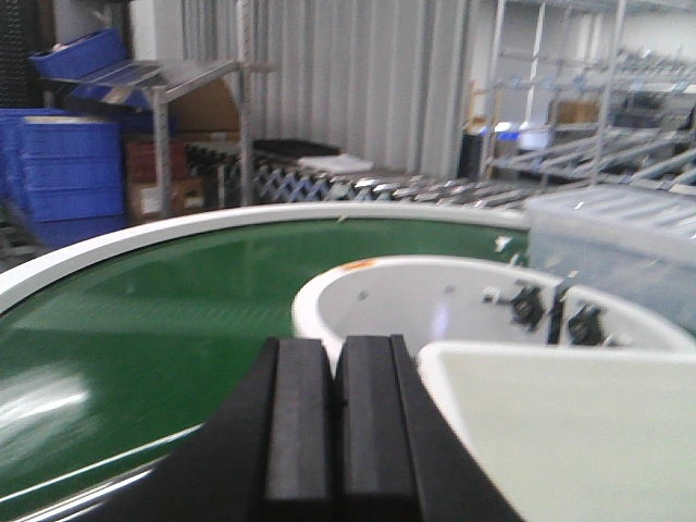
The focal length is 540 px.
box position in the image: (555, 436)
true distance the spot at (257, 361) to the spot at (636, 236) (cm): 107.0
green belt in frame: True
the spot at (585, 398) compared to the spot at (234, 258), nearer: spot at (585, 398)
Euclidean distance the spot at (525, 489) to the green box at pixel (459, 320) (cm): Not visible
